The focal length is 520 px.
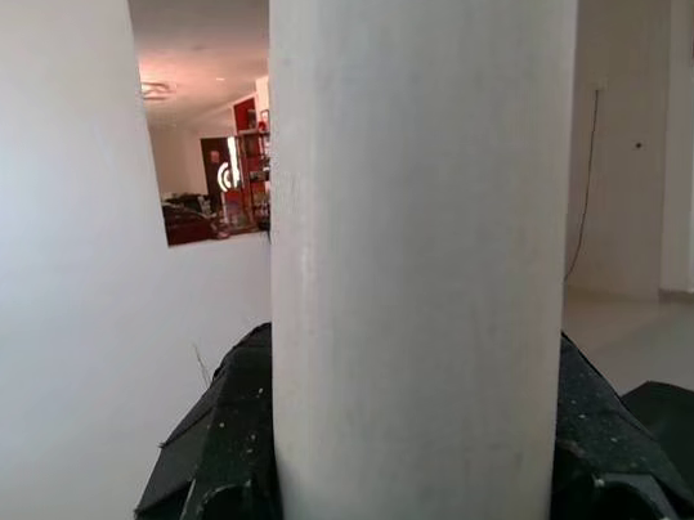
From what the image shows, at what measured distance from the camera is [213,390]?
0.237ft

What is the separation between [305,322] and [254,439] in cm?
1.7

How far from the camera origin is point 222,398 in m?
0.07

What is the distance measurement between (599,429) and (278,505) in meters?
0.04

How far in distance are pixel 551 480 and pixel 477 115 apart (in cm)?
4.3

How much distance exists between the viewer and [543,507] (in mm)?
61

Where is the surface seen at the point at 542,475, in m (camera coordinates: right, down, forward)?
(0.023, 0.025, 0.060)

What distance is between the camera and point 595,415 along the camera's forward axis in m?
0.07

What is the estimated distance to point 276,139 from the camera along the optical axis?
6.2cm

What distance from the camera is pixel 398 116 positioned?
0.175 ft

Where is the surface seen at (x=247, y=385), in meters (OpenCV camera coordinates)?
(-0.014, 0.017, 0.072)

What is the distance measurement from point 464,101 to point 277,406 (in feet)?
0.13

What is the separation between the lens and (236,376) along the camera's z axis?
73mm

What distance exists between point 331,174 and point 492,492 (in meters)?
0.04

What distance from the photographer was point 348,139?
0.179 ft

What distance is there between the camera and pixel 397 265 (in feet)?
0.18

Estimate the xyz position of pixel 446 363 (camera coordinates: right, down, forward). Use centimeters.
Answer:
(1.0, 1.1, 5.4)

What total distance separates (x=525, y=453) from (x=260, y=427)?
0.03 metres
